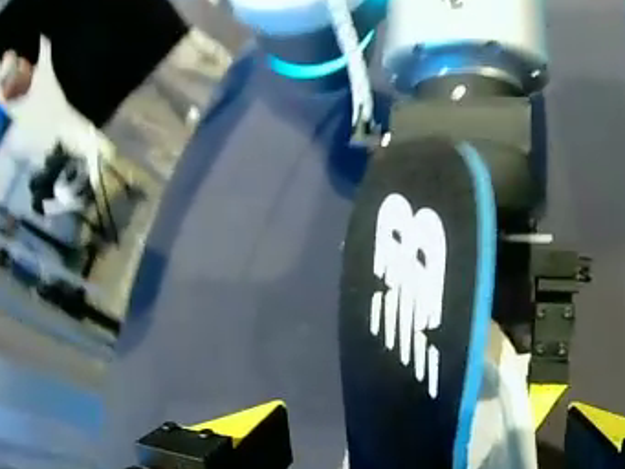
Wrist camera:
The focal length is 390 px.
1. How much distance separates the camera from the insole near [405, 314] (m)? Tell me briefly.
0.115 m, roughly.
2. Calculate the distance from the spot at pixel [383, 209] to the insole near [405, 314]. Measure in m. Answer in a sentence.
It's about 0.038 m.
3. Distance between the spot at pixel [142, 88] and the spot at pixel [605, 182] please
Measure in m. Tell me briefly.
Best guess: 1.011 m.
4. How much distance lies between the spot at pixel [589, 143] and the spot at pixel [164, 209], point to point (m)? Tell me briefly.
~0.504 m
